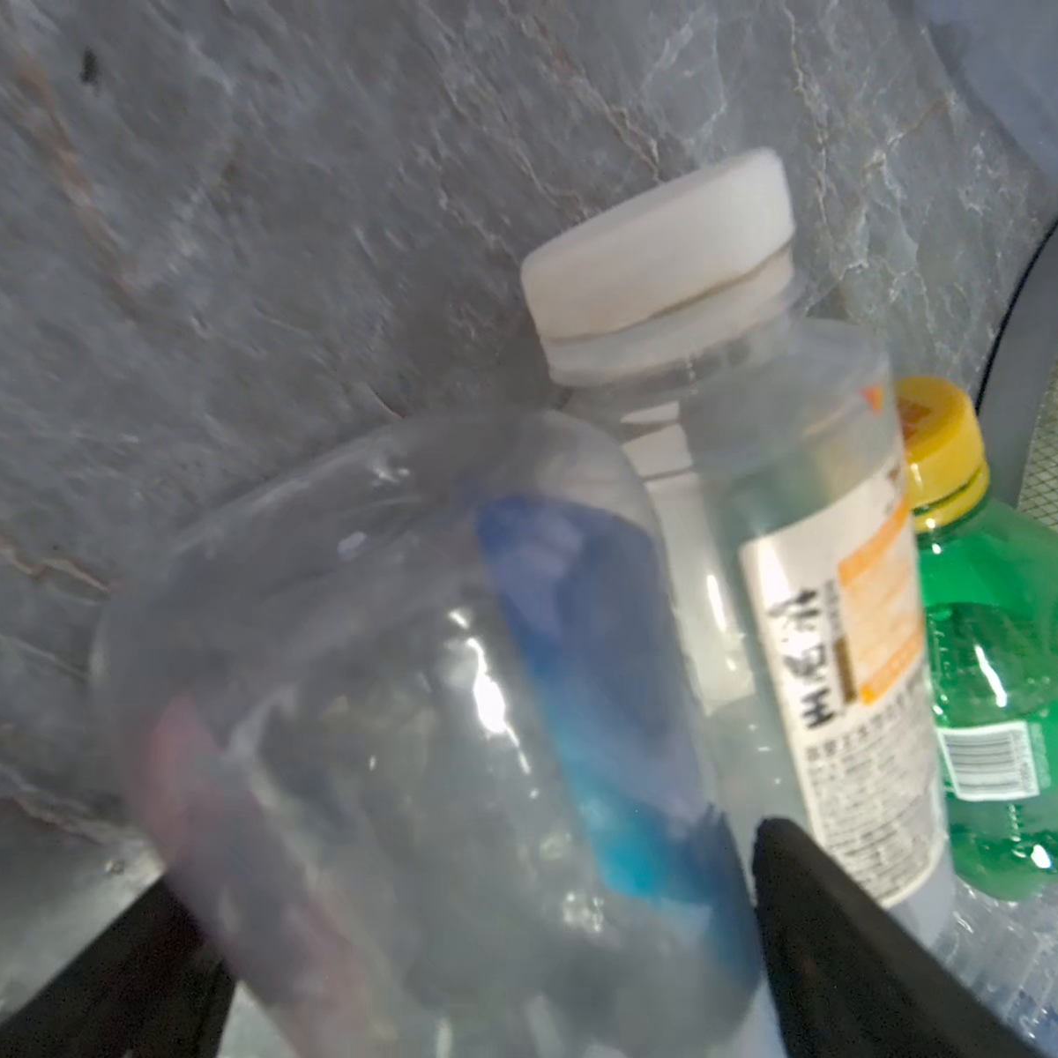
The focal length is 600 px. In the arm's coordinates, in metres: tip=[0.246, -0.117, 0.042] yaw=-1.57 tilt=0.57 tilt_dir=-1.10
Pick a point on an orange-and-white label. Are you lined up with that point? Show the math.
Orange-and-white label: at (833, 570)
Spot straight below the gripper: (400, 752)
Offset right in the image ~ 0.050 m
Offset up in the image ~ 0.044 m
Image right, in the arm's axes = (cos(yaw), sin(yaw)) = (cos(-1.57), sin(-1.57)) = (0.001, -1.000)
Image up, in the arm's axes = (-sin(yaw), cos(yaw)) = (1.000, 0.001)
Move = offset right * image right + offset up * image up = 0.050 * (0.001, -1.000) + 0.044 * (1.000, 0.001) = (0.044, -0.050) m
New position = tip + move = (0.246, -0.117) + (0.044, -0.050) = (0.290, -0.167) m
Distance to move = sqrt(0.044**2 + (-0.050)**2) = 0.067 m
Lined up (within 0.02 m)? 0.067 >= 0.02, so no
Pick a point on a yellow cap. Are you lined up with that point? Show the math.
Yellow cap: at (939, 416)
Spot straight below the gripper: (400, 752)
Offset right in the image ~ 0.101 m
Offset up in the image ~ 0.064 m
Image right, in the arm's axes = (cos(yaw), sin(yaw)) = (cos(-1.57), sin(-1.57)) = (0.001, -1.000)
Image up, in the arm's axes = (-sin(yaw), cos(yaw)) = (1.000, 0.001)
Move = offset right * image right + offset up * image up = 0.101 * (0.001, -1.000) + 0.064 * (1.000, 0.001) = (0.064, -0.101) m
New position = tip + move = (0.246, -0.117) + (0.064, -0.101) = (0.310, -0.218) m
Distance to move = sqrt(0.064**2 + (-0.101)**2) = 0.120 m
Lined up (within 0.02 m)? 0.120 >= 0.02, so no
